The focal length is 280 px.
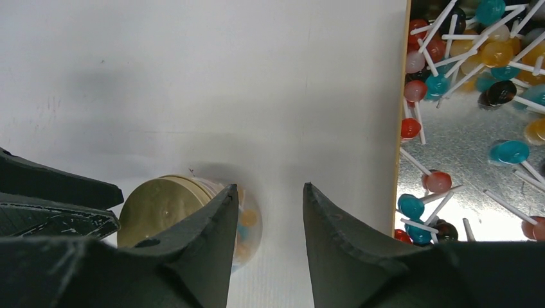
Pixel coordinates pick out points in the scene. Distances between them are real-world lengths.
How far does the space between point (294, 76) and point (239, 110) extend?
2.19 inches

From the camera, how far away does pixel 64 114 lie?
328 mm

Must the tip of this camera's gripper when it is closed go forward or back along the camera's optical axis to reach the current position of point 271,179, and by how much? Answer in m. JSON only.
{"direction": "forward", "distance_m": 0.079}

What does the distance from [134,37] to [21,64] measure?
0.200m

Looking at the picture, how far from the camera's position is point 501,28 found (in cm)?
15.3

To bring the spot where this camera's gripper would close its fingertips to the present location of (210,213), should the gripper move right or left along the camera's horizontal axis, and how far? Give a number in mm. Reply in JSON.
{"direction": "left", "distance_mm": 21}

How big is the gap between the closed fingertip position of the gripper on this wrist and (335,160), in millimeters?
80

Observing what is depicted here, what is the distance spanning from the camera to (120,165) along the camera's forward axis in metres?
0.289

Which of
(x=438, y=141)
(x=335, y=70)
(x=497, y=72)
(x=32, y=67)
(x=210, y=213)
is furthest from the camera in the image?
(x=32, y=67)

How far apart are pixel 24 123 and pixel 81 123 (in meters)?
0.109

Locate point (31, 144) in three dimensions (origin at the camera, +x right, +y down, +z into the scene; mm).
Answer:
(-304, -16, 346)

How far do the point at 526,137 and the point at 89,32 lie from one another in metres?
0.426

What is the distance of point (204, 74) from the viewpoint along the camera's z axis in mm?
261

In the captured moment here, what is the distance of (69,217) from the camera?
16.5 centimetres

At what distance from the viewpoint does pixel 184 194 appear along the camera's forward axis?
171 mm

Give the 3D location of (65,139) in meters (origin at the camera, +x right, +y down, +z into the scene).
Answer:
(-0.245, -0.020, 0.324)

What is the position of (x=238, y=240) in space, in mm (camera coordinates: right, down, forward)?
(-26, 64, 208)

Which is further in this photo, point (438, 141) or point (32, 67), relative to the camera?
point (32, 67)

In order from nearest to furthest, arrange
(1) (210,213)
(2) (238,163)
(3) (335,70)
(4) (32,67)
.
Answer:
1. (1) (210,213)
2. (3) (335,70)
3. (2) (238,163)
4. (4) (32,67)

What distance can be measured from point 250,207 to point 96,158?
19.3 centimetres

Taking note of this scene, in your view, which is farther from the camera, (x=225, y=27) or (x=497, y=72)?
(x=225, y=27)

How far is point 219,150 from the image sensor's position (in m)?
0.248

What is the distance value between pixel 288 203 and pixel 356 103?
0.093m

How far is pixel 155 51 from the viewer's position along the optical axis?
28.5cm

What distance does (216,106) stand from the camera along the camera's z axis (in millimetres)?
253

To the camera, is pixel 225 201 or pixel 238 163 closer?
pixel 225 201

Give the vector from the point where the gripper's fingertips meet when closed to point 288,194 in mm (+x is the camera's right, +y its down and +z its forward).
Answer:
(14, 12, 72)
